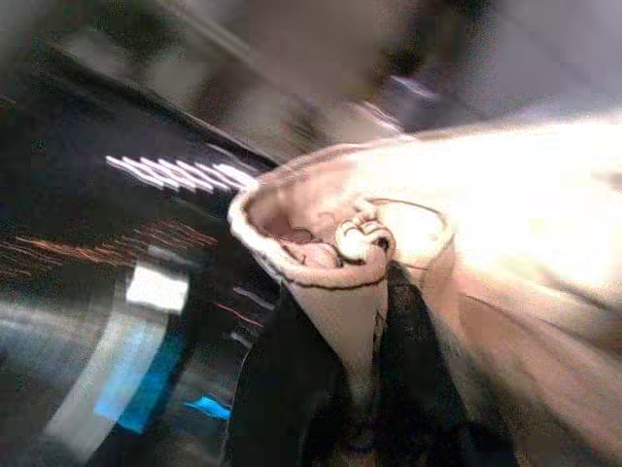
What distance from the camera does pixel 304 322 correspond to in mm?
61

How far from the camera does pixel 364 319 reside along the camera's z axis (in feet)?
0.205

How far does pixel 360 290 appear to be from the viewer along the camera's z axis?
0.061 metres

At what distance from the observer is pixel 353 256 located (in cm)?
7.0

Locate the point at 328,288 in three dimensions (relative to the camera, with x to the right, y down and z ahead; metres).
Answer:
(0.002, 0.008, 0.060)

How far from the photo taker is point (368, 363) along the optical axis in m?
0.062

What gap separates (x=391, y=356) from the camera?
61mm

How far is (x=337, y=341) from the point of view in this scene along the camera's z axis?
6.0 centimetres

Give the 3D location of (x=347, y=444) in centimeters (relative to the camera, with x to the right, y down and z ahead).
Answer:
(0.5, 3.4, 6.3)

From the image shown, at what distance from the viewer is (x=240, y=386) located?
5.5 centimetres

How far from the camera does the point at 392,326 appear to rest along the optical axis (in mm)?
65

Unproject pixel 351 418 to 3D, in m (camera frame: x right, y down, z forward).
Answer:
(0.006, 0.029, 0.062)

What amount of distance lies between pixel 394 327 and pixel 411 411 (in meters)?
0.013

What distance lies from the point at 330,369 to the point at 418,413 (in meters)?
0.014
